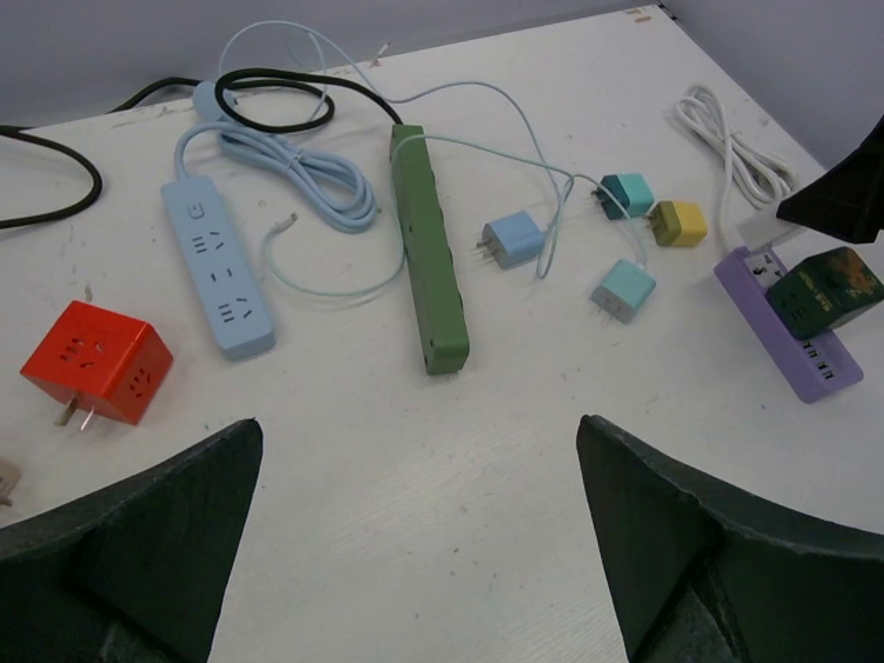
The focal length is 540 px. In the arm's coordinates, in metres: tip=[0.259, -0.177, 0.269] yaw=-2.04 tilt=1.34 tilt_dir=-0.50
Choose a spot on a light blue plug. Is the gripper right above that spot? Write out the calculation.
Light blue plug: pixel (627, 283)
Going straight down, the gripper lands at: (388, 546)
Offset right in the picture ≈ 0.202 m
Offset up in the picture ≈ 0.222 m
Picture right, in the arm's axes = (cos(yaw), sin(yaw)) = (cos(-2.04), sin(-2.04)) = (-0.452, -0.892)
Picture up, in the arm's axes = (-sin(yaw), cos(yaw)) = (0.892, -0.452)
Move = offset right · picture right + offset up · picture up = 0.202 · (-0.452, -0.892) + 0.222 · (0.892, -0.452) = (0.107, -0.281) m
Target = tip + move = (0.259, -0.177) + (0.107, -0.281) = (0.366, -0.458) m
Distance to move = √(0.107² + (-0.281)²) = 0.301 m
Lined up (within 0.02 m)? 0.301 ≥ 0.02, so no
